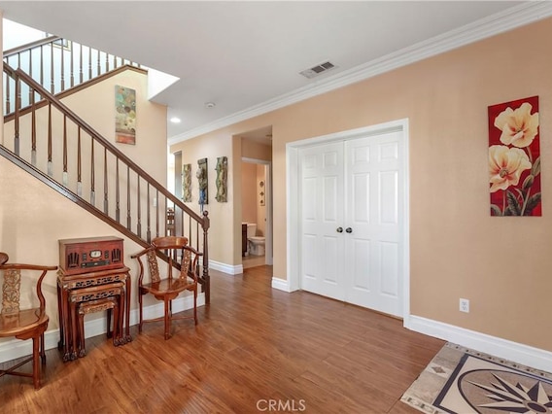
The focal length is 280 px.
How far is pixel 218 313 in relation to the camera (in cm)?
331

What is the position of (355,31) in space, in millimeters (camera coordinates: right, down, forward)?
(708, -1581, 2544)

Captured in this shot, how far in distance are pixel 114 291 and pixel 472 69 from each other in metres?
3.79

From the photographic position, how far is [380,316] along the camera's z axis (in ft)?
10.7

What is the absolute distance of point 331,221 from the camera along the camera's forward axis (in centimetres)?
381

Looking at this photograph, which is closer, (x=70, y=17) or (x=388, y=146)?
(x=70, y=17)

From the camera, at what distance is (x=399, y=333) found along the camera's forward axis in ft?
9.31

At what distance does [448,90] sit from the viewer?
2.71 meters

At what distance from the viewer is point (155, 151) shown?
13.2 feet

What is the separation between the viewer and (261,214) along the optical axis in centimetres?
736

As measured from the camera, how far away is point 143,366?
220 centimetres

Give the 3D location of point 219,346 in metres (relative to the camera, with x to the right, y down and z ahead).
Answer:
(-0.52, 1.28, 2.53)

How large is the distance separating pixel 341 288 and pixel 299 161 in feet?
6.14

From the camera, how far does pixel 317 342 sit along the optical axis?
2.64 m

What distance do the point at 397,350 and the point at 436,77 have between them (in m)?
2.59

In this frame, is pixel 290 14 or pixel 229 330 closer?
pixel 290 14

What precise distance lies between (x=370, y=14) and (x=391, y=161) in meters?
1.50

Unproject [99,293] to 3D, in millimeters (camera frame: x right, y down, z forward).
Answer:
(-1547, 753, 2381)

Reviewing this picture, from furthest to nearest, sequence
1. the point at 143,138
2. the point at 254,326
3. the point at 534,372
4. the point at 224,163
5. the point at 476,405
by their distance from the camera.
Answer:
the point at 224,163 → the point at 143,138 → the point at 254,326 → the point at 534,372 → the point at 476,405

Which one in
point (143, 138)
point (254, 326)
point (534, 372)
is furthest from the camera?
point (143, 138)

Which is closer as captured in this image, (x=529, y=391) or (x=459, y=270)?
(x=529, y=391)

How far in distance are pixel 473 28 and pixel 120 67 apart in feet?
13.2

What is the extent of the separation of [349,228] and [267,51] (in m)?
2.26
